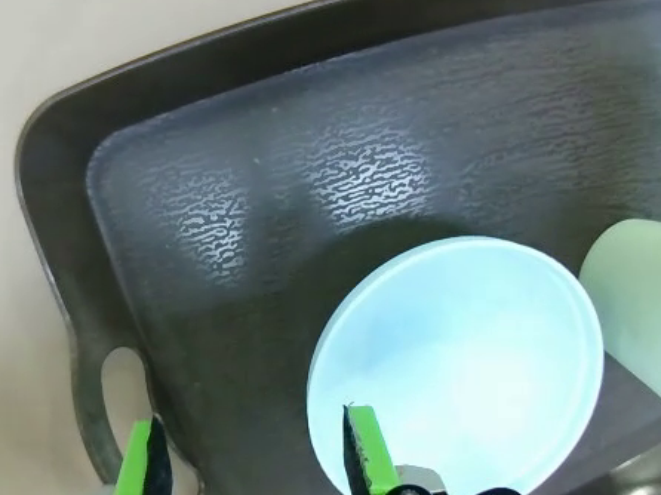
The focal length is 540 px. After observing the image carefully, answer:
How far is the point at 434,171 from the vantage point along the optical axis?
0.221 m

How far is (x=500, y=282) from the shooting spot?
182mm

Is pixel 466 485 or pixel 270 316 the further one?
pixel 270 316

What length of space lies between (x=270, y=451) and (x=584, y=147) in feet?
0.664

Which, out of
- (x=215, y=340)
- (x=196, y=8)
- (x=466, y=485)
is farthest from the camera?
(x=215, y=340)

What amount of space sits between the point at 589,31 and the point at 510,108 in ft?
0.195

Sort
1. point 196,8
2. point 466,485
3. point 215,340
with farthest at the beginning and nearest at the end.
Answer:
point 215,340 > point 196,8 > point 466,485

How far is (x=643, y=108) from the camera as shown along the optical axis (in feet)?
0.751

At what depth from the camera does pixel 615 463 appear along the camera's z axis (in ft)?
0.876

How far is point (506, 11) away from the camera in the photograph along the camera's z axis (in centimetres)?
21.1

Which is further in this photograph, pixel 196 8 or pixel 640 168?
pixel 640 168

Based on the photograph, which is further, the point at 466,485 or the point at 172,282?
the point at 172,282

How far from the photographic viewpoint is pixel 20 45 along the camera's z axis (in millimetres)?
191

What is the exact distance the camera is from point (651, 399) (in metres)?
0.261

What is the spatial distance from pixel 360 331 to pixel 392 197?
2.81 inches

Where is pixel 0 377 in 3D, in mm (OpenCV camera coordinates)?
(-155, 60, 216)

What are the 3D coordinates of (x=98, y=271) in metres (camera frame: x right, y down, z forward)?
(-0.094, 0.009, 0.204)

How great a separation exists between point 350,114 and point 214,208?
6.7cm

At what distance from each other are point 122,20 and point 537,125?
0.182 meters

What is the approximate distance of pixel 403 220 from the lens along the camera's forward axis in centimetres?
22.3

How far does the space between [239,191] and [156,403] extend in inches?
3.97

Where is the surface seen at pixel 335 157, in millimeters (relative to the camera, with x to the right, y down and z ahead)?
(2, -36, 215)

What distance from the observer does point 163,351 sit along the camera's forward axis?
0.724ft
